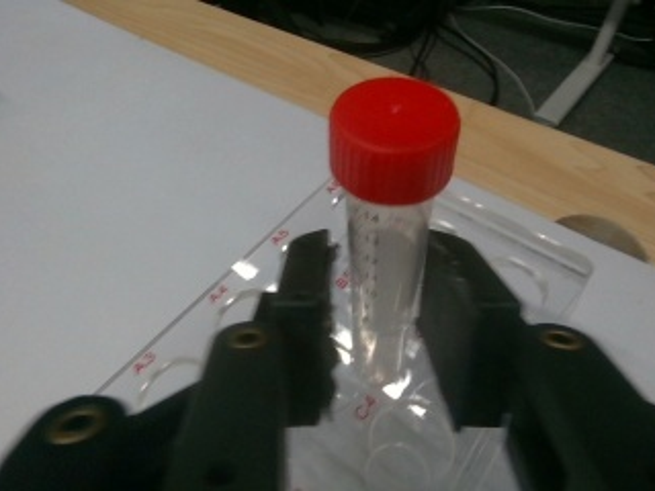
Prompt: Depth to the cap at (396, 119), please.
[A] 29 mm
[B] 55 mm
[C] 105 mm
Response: [B]

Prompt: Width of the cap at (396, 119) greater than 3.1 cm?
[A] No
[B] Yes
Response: [A]

